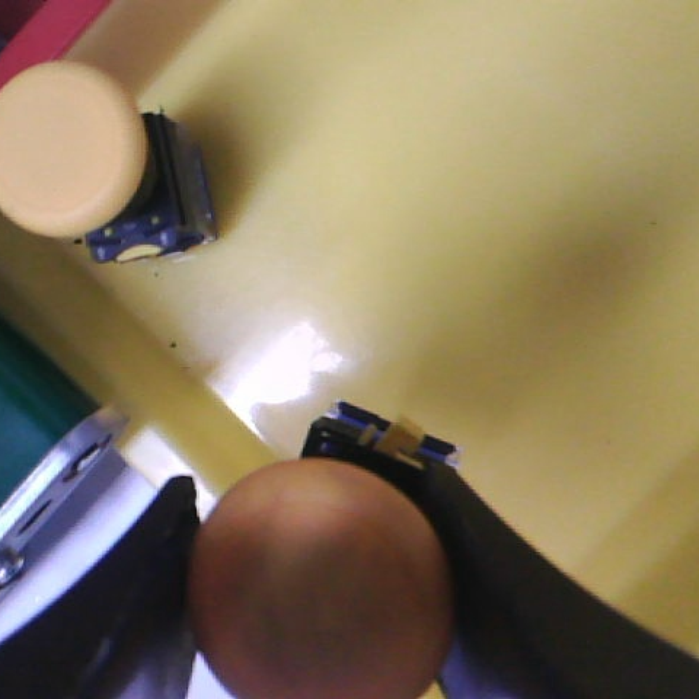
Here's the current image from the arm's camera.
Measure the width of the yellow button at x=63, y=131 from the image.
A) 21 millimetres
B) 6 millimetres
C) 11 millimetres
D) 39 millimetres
D) 39 millimetres
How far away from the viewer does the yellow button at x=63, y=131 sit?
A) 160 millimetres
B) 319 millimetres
A) 160 millimetres
